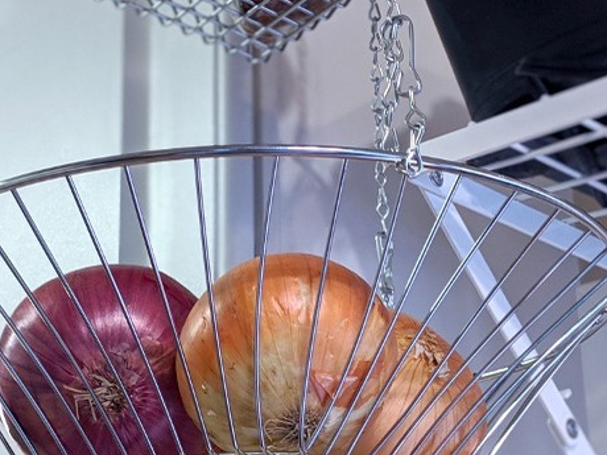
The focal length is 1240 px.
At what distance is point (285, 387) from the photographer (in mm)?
459

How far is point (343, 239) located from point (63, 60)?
26cm

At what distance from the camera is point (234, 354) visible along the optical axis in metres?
0.47

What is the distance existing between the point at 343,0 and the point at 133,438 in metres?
0.31

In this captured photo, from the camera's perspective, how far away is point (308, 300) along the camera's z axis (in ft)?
1.55

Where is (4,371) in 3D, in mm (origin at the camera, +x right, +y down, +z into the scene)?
(-122, 59, 504)

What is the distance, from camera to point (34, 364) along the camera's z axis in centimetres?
49

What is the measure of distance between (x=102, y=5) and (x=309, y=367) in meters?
0.51

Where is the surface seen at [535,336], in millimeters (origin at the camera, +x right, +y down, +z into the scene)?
(150, 71, 805)

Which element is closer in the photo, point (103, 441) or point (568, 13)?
point (103, 441)

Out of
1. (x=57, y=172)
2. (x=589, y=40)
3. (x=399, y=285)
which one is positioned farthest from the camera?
(x=399, y=285)

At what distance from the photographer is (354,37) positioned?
2.80 ft

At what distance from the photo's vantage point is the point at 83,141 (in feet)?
2.78

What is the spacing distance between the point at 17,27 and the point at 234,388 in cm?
54

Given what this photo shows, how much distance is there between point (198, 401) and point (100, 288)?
0.22 ft

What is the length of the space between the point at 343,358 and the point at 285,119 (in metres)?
0.40

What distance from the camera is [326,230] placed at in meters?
0.81

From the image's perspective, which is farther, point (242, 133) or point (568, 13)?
point (242, 133)

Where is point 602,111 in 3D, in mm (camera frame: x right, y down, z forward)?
(140, -54, 583)

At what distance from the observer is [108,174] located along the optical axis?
83 centimetres

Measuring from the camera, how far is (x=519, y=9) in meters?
0.63

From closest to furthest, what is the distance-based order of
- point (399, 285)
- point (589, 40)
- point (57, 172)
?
point (57, 172) → point (589, 40) → point (399, 285)

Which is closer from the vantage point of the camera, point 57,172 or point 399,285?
point 57,172
